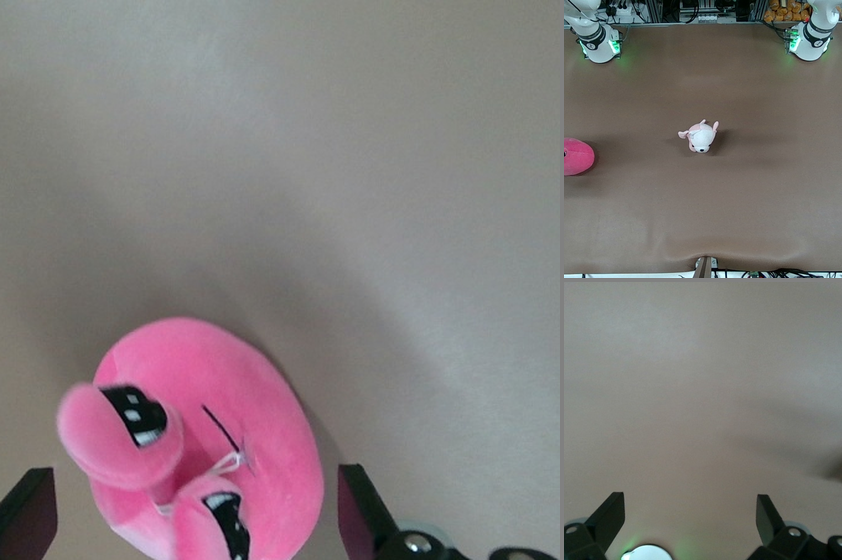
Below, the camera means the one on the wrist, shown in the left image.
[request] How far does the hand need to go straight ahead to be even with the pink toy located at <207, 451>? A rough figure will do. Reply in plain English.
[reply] The axial distance from the jaws to the pink toy located at <207, 451> is 4 inches.
